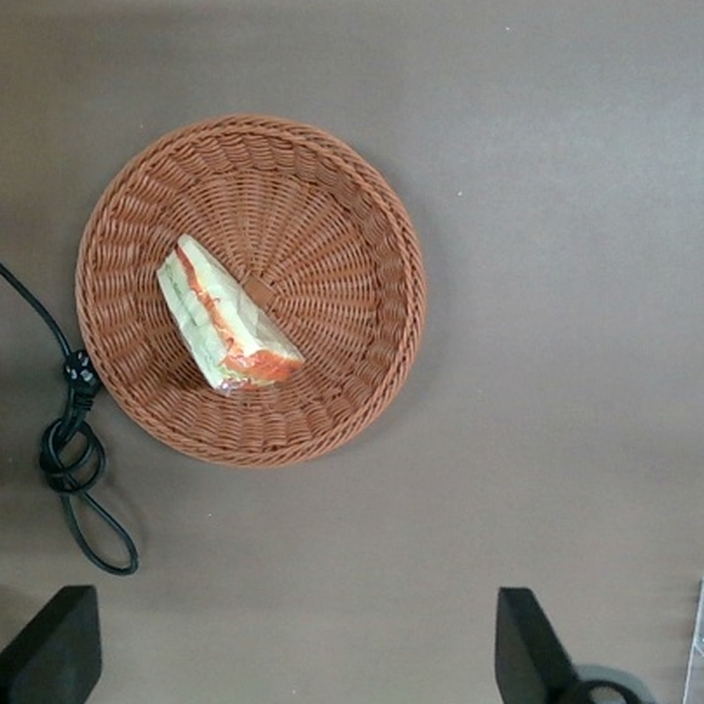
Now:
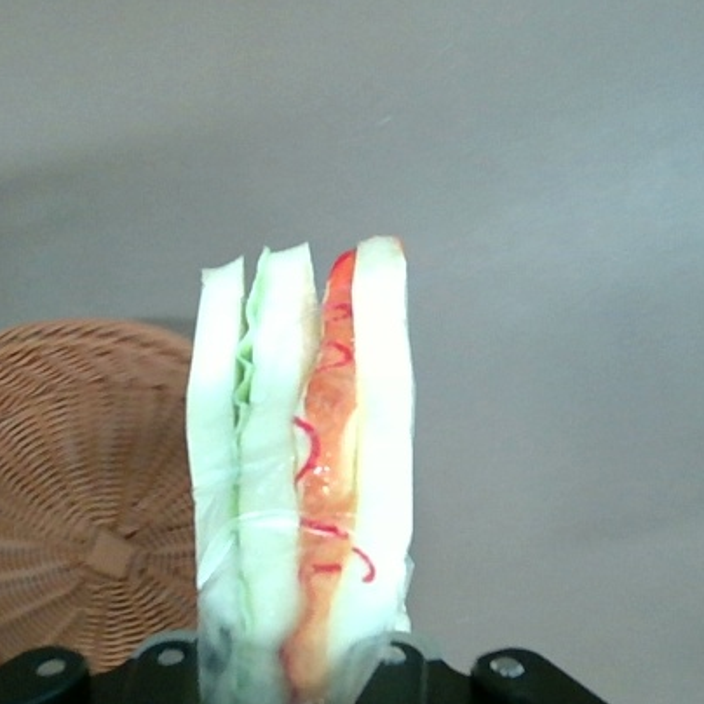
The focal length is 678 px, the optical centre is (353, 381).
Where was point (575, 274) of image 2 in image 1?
[610, 166]
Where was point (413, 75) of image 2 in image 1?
[535, 0]
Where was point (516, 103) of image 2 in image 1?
[599, 37]
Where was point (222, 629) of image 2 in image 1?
moved
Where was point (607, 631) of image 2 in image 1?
[572, 415]
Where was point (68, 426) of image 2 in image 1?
[244, 197]
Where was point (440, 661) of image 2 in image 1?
on the gripper
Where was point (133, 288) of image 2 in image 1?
[305, 109]
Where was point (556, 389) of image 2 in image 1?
[578, 243]
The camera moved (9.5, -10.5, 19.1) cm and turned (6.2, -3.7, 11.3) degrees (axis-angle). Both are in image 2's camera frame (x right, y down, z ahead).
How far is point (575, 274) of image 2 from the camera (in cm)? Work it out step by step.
In image 1: (610, 166)
Lens distortion: small
Without the rotation = (610, 166) rotated by (-6.2, 3.7, -11.3) degrees = (612, 190)
Disparity in y = 190 - 274 = -84 px
Pixels from centre = 190 - 381 = -191 px
Depth = (focal length · move down - pixels from centre · move ahead) / disparity = (678 · (-10.5) - (-191) · 19.1) / (-84) = (-7119 - (-3648.1)) / (-84) = -3470.9 / (-84) = 41.3 cm
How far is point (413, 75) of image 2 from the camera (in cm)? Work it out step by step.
In image 1: (535, 0)
Lens distortion: small
Without the rotation = (535, 0) rotated by (-6.2, 3.7, -11.3) degrees = (502, 55)
Disparity in x = 502 - 413 = 89 px
Pixels from centre = 502 - 353 = 149 px
Depth = (focal length · move right - pixels from centre · move ahead) / disparity = (678 · 9.5 - 149 · 19.1) / 89 = (6441 - 2845.9) / 89 = 3595.1 / 89 = 40.4 cm
